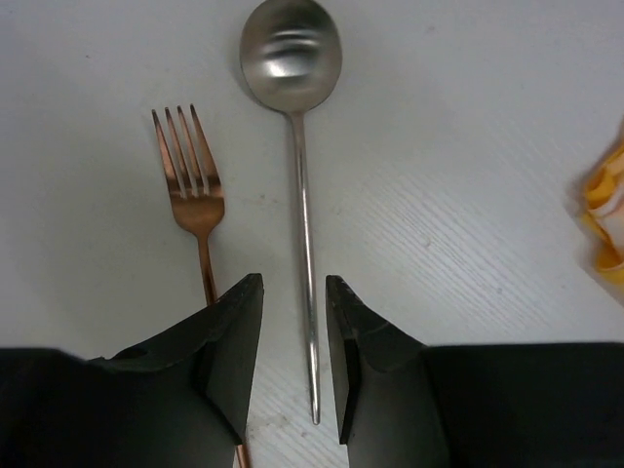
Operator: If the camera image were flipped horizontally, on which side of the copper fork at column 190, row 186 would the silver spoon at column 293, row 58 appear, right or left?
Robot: left
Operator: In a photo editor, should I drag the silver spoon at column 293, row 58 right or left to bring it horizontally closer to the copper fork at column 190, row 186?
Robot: left
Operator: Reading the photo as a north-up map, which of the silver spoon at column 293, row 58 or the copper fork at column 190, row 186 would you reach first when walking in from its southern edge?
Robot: the copper fork
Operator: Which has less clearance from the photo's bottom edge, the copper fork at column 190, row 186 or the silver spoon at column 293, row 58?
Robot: the copper fork
